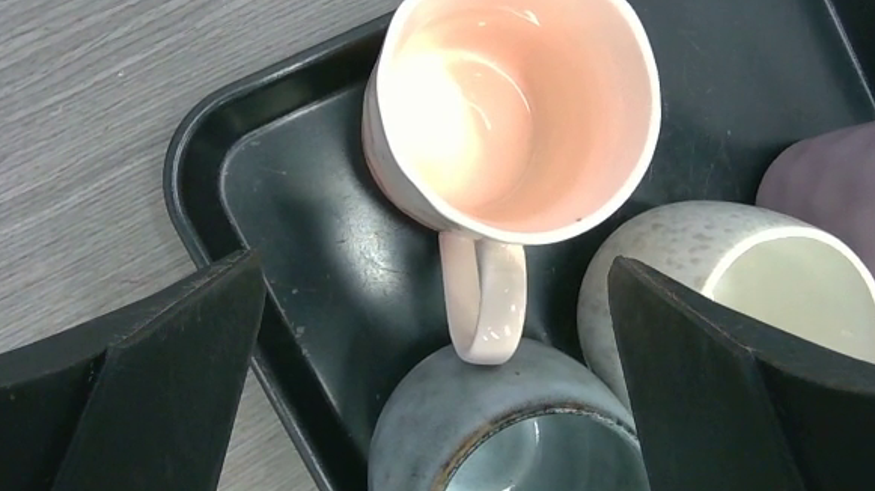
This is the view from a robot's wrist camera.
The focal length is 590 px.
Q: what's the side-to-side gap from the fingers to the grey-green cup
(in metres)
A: 0.030 m to the right.
